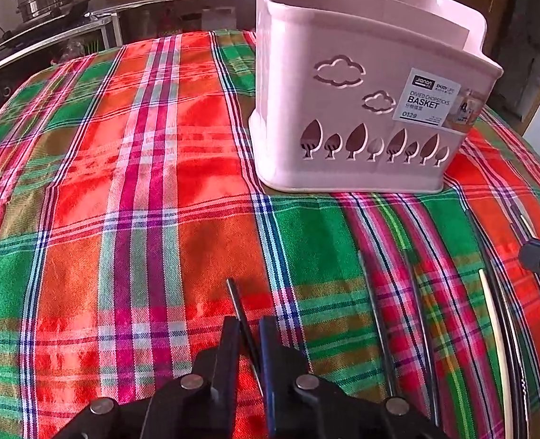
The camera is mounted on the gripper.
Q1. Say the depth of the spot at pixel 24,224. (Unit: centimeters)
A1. I'd say 14.2 cm.

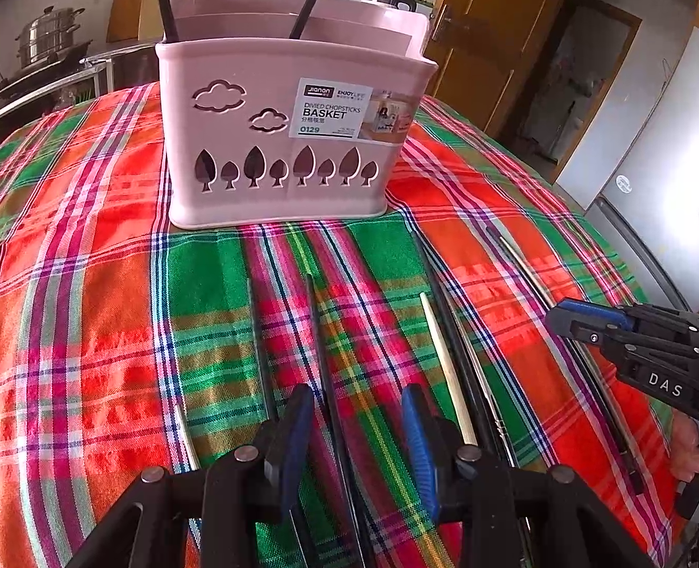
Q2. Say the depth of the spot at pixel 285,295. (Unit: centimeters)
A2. I'd say 15.6 cm.

